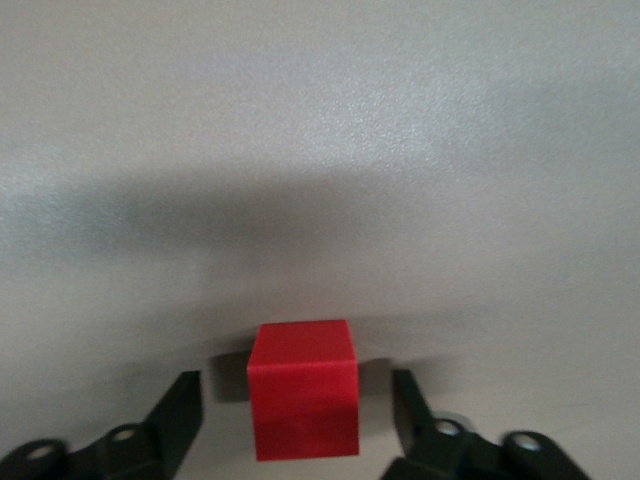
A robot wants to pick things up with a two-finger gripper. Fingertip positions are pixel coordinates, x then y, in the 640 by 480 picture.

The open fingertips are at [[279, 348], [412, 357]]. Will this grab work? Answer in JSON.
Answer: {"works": false, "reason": "finger_hits_object"}

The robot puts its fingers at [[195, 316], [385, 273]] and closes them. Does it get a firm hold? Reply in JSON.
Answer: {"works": false, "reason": "slips"}

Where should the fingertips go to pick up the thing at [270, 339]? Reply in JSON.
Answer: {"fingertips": [[228, 378], [380, 371]]}

